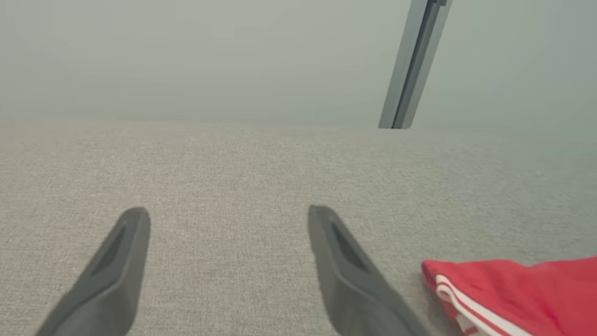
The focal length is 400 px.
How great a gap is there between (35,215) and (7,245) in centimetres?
3.3

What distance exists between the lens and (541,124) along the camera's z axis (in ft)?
2.83

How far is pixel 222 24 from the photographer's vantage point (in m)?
0.63

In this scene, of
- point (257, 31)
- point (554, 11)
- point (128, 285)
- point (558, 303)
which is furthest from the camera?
point (554, 11)

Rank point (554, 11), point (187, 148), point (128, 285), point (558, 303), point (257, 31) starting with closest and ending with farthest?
1. point (128, 285)
2. point (558, 303)
3. point (187, 148)
4. point (257, 31)
5. point (554, 11)

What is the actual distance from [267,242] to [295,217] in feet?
0.12

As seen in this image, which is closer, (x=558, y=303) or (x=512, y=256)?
(x=558, y=303)

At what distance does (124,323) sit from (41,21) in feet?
2.12

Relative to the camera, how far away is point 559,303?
0.700ft

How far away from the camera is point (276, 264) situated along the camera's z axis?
0.24 meters

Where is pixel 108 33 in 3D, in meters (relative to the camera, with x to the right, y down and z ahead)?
(-0.293, -0.210, 0.591)

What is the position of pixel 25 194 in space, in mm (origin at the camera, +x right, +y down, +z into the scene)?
(-209, 19, 277)

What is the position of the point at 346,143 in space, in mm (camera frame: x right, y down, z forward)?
(48, -25, 427)

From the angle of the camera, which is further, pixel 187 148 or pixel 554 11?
pixel 554 11

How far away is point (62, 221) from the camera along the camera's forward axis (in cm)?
25.4

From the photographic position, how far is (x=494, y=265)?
0.23 m

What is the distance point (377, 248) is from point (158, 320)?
0.15m

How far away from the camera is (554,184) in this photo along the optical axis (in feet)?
1.27

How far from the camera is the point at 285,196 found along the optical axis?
312 mm

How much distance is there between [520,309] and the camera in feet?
0.67

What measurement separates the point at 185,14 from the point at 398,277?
526mm

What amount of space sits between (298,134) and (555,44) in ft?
1.95
